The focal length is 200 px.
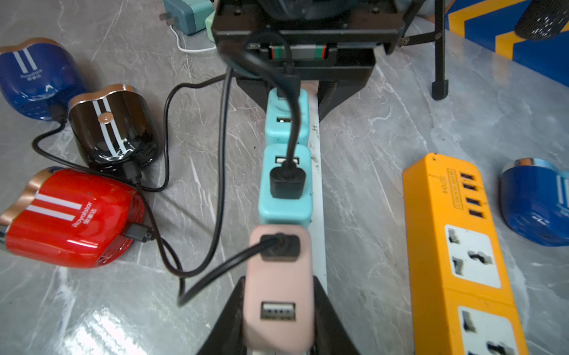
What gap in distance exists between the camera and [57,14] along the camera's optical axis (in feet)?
0.814

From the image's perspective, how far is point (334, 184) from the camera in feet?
0.614

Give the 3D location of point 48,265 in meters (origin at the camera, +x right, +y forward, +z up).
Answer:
(-0.159, 0.138, -0.060)

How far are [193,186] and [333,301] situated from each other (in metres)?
0.140

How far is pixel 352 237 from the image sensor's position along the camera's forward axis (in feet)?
0.551

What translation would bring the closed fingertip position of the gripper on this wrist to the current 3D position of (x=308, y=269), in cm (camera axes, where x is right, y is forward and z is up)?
(1.1, -1.9, 1.7)

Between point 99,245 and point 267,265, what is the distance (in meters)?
0.112

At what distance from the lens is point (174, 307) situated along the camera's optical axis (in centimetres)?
13.5

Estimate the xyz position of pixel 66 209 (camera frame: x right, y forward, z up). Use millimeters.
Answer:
(-127, 119, -20)

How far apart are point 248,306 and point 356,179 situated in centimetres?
15.4

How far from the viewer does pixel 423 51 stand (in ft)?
0.983

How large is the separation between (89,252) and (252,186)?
4.41 inches

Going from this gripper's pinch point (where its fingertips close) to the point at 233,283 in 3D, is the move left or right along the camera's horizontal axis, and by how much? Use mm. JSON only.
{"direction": "left", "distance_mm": 33}

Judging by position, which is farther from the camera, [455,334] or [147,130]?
[147,130]

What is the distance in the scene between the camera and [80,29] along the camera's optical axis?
0.792ft

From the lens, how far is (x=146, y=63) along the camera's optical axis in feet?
0.750

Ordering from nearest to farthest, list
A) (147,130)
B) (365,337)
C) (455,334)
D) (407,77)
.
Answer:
1. (455,334)
2. (365,337)
3. (147,130)
4. (407,77)

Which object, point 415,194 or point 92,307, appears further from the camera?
point 415,194

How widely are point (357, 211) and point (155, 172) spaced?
181 mm

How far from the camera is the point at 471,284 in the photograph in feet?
0.433

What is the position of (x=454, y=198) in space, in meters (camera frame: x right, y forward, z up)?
(0.141, 0.159, -0.018)

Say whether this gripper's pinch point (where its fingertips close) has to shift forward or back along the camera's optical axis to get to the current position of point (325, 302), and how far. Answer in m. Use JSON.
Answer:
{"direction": "back", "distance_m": 0.020}

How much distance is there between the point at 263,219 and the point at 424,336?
0.142 metres

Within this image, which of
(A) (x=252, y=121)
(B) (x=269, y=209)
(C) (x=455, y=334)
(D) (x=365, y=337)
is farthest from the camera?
(A) (x=252, y=121)

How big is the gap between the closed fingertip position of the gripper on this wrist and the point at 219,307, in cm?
6.9

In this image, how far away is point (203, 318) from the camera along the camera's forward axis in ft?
0.441

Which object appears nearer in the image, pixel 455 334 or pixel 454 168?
pixel 455 334
